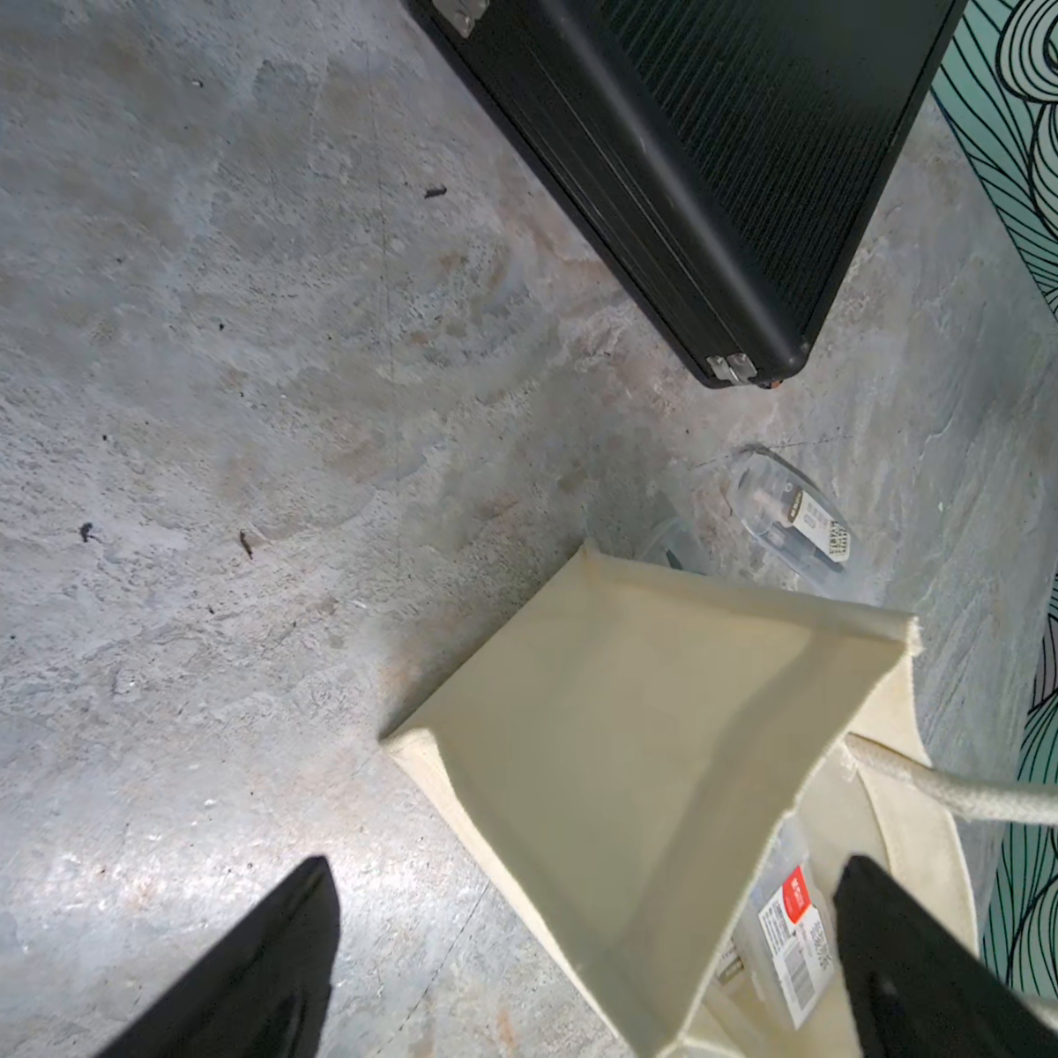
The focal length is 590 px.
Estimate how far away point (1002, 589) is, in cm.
62.0
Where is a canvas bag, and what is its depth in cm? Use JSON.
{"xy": [617, 751], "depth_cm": 18.0}
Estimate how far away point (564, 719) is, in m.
0.202
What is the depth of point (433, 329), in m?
0.237
